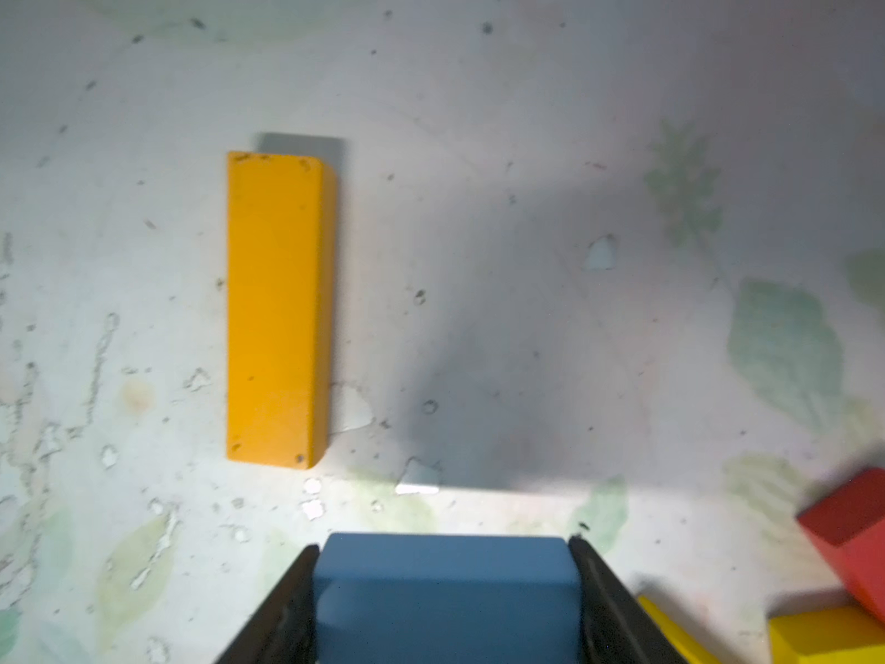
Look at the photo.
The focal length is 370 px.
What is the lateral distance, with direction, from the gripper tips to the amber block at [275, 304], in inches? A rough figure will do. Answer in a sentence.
The arm's lateral step to align the jaws with the amber block at [275, 304] is 2 inches left.
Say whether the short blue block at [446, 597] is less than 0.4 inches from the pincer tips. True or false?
false
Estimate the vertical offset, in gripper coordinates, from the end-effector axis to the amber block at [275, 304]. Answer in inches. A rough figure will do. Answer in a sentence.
The TCP, moving up or down in the tool frame to center on the amber block at [275, 304], needs to go 2 inches up.
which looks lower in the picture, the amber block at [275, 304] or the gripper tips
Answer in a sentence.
The gripper tips are lower in the picture.
